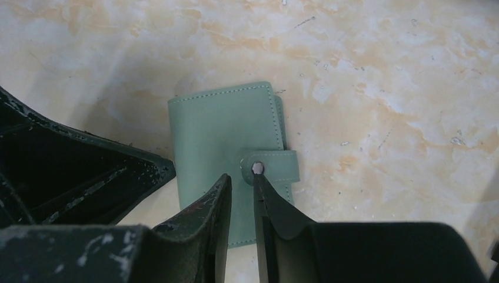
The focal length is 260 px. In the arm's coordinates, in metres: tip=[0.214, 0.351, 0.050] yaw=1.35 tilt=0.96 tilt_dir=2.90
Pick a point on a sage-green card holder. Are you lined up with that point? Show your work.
Sage-green card holder: pixel (226, 120)
Where the gripper would land, going straight down: (242, 176)
Error right in the picture: about -0.010 m
Error up in the picture: about 0.038 m
Picture right, in the arm's axes = (cos(yaw), sin(yaw)) = (cos(1.35), sin(1.35)) = (0.219, 0.976)
Picture up, in the arm's axes = (-sin(yaw), cos(yaw)) = (-0.976, 0.219)
Move = error right * picture right + error up * picture up = -0.010 * (0.219, 0.976) + 0.038 * (-0.976, 0.219) = (-0.039, -0.001) m
Target = tip + move = (0.214, 0.351) + (-0.039, -0.001) = (0.175, 0.350) m
Length of the move = sqrt((-0.039)^2 + (-0.001)^2) = 0.039 m
Lined up (within 0.02 m)? 0.039 >= 0.02, so no
